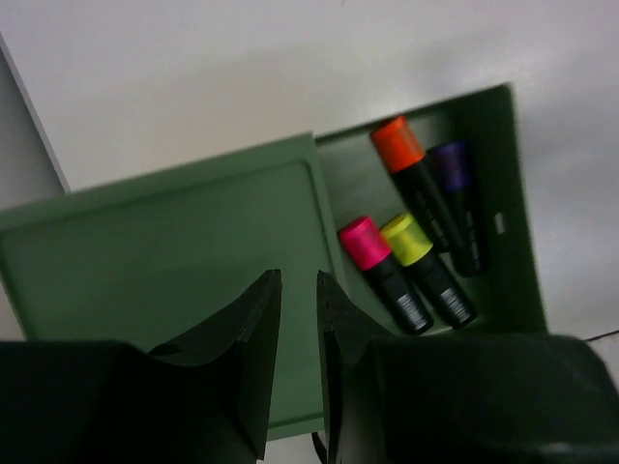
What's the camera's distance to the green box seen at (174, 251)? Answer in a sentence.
The green box seen at (174, 251) is at a depth of 8.7 in.
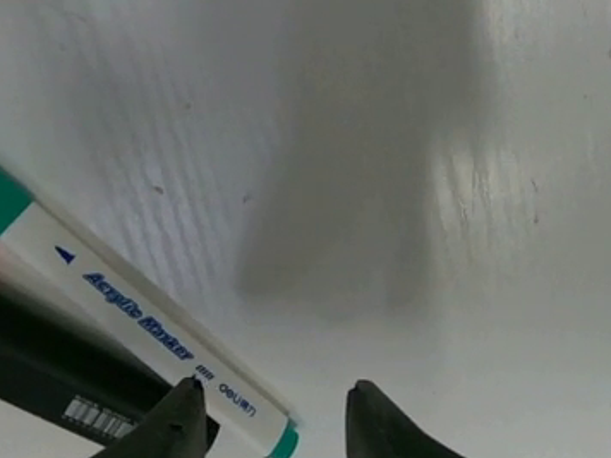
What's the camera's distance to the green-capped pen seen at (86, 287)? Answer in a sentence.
The green-capped pen seen at (86, 287) is at a depth of 6.3 in.
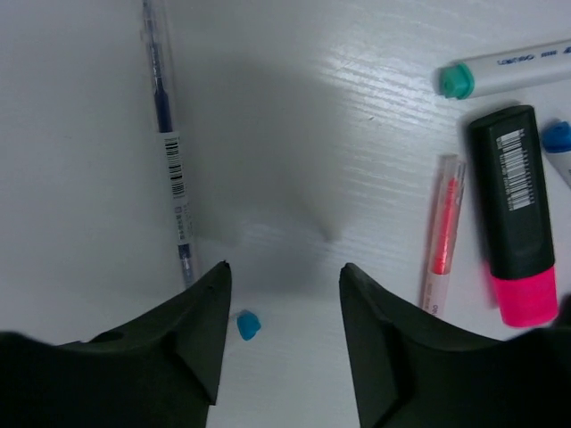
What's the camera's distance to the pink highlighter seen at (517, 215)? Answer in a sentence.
The pink highlighter seen at (517, 215) is at a depth of 5.6 in.
